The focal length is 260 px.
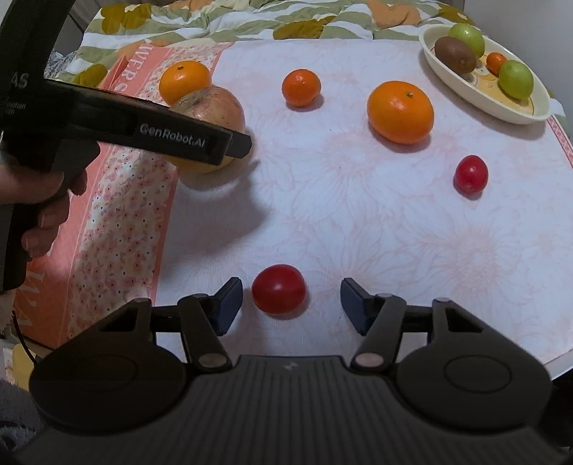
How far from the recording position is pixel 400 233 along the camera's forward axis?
0.600ft

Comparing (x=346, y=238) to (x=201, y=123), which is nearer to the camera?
(x=201, y=123)

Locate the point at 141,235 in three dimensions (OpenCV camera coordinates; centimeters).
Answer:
(-12.7, 1.4, 20.5)

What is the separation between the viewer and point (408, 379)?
47mm

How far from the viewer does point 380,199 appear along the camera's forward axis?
19.6 cm

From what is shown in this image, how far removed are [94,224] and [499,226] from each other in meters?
0.375

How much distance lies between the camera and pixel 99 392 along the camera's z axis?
0.121 ft

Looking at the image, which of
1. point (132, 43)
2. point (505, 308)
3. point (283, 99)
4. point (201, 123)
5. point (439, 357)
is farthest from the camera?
point (132, 43)

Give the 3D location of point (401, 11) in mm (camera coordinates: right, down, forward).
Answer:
(380, -712, 642)

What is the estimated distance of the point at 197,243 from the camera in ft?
0.644

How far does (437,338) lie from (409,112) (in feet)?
0.581

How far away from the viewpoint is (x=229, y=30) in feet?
2.206

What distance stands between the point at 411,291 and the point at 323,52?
28.9 centimetres

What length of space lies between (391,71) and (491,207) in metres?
0.190

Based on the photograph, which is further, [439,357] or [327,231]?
[327,231]

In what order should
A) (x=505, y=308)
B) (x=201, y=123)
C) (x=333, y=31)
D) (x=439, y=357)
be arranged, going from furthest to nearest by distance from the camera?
(x=333, y=31)
(x=505, y=308)
(x=201, y=123)
(x=439, y=357)

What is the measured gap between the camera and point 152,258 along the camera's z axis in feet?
0.639

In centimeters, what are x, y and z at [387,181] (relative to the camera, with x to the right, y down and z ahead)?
(7.8, -3.1, 20.1)

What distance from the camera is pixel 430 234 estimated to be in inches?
7.09

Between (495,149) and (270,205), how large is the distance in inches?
9.15

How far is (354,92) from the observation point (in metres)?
0.248

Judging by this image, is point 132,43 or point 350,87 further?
point 132,43

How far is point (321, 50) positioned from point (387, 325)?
0.327 meters
